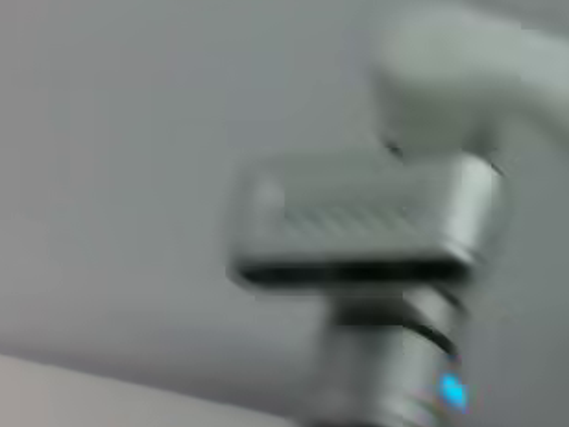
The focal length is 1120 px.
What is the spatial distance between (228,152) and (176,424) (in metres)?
0.213

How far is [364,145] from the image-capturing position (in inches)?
33.91

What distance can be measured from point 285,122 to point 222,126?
4.9cm

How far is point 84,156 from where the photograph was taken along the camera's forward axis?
876mm

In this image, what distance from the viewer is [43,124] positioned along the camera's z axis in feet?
2.856

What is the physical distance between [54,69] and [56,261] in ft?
0.510

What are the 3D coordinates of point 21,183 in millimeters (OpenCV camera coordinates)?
(-207, -23, 885)

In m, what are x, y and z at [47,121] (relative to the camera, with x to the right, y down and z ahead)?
(-0.184, -0.072, 0.870)

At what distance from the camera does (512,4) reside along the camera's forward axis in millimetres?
830

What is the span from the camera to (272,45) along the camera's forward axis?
0.846 metres

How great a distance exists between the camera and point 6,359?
36.36 inches

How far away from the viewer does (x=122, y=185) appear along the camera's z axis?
2.890 ft

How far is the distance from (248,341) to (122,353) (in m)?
0.104

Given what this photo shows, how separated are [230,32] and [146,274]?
0.676 feet

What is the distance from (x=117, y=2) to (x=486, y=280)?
357 mm

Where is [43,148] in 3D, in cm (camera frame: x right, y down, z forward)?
(-18.8, -5.1, 87.6)

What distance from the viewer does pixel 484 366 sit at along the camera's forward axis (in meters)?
0.907

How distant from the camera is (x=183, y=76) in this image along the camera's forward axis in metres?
0.855
